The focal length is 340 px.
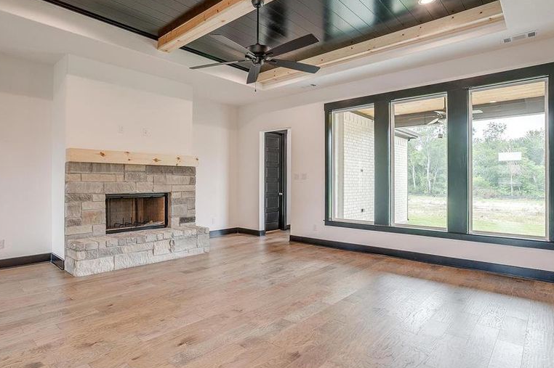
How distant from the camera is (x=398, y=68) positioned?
510 cm

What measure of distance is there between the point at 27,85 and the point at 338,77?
4.59m

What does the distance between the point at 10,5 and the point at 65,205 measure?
233 cm

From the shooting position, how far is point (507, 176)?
178 inches

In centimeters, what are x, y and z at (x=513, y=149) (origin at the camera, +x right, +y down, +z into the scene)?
(303, -44, 448)

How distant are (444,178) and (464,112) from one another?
93cm

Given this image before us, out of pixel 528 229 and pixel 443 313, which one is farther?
pixel 528 229

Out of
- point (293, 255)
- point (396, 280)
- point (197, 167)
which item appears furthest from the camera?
point (197, 167)

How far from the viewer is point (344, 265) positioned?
4.74 meters

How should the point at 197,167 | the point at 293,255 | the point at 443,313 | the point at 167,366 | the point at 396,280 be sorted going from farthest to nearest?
the point at 197,167 → the point at 293,255 → the point at 396,280 → the point at 443,313 → the point at 167,366

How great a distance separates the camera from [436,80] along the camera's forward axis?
16.2ft

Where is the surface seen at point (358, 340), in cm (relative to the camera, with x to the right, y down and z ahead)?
(60, 116, 252)

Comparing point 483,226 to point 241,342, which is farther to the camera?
point 483,226

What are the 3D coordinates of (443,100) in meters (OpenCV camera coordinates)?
(2.39, -1.20, 4.99)

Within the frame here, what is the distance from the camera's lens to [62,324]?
2640mm

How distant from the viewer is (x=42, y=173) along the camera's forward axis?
4676mm

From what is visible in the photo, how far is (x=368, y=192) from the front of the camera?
5764mm

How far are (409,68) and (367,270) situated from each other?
9.95 feet

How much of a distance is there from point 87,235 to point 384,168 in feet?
14.8

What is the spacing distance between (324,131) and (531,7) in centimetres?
323

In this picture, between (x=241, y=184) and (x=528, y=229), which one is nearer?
(x=528, y=229)

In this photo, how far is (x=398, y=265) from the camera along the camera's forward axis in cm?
482

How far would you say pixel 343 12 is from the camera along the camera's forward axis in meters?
4.02
